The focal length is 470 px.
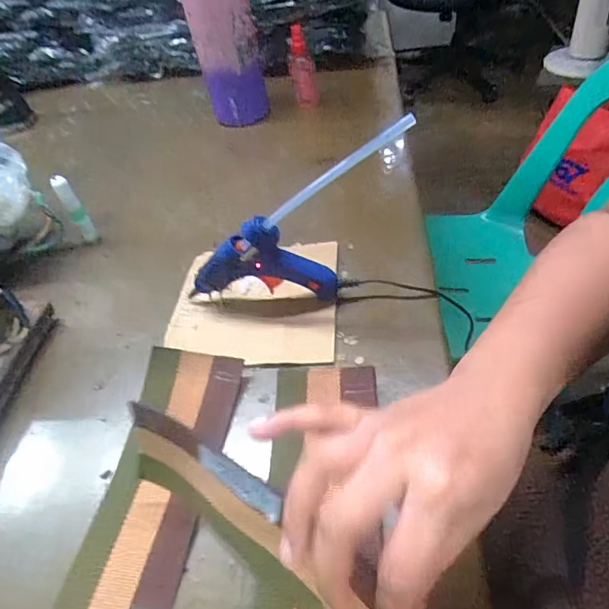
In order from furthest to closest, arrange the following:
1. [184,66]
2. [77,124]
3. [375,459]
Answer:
[77,124], [184,66], [375,459]

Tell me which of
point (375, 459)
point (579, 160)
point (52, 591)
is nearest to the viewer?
point (375, 459)

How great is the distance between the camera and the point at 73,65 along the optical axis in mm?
920

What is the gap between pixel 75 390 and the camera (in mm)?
430

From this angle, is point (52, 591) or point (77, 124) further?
point (77, 124)

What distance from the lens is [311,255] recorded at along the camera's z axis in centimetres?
52.4

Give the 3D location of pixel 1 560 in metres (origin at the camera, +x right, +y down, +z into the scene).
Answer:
(-0.204, 0.173, 0.334)

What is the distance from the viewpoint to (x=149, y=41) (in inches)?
33.78

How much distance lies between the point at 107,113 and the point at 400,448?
3.275 ft

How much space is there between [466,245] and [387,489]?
87.0 cm

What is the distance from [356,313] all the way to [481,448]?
0.806 feet

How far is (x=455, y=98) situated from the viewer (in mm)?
2339

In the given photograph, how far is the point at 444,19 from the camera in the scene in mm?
2111

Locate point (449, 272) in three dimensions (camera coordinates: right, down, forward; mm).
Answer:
(317, -70, 994)

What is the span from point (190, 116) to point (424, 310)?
72.9 cm

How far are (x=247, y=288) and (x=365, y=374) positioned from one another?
0.558 feet

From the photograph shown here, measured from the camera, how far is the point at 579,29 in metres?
1.724

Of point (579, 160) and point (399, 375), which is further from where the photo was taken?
point (579, 160)

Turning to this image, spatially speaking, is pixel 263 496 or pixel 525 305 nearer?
pixel 263 496

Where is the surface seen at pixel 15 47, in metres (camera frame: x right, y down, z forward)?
(-0.538, -0.483, 0.898)

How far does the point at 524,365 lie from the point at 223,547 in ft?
0.732

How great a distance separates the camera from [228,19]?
62.7cm

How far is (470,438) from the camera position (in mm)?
205
